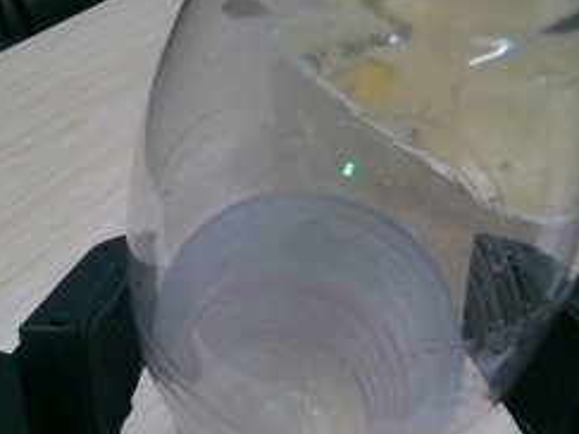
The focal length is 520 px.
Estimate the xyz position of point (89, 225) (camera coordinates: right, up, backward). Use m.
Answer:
(-0.131, -0.005, -0.332)

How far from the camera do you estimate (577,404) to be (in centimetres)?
7.2

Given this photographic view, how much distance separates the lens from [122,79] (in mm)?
416

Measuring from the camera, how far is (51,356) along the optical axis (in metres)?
0.067

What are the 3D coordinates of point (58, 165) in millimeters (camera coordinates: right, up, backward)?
(-163, 36, -360)

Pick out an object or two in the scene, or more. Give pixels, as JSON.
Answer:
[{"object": "bottle", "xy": [360, 253]}]

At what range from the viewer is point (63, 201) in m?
0.342

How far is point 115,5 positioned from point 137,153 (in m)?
0.190

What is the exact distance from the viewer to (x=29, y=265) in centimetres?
31.2

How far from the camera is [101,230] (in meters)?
0.331

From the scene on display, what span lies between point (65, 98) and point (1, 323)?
0.190m

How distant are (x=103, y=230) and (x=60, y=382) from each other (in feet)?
0.913

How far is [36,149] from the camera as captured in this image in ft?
1.208

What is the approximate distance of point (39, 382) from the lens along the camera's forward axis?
68 millimetres
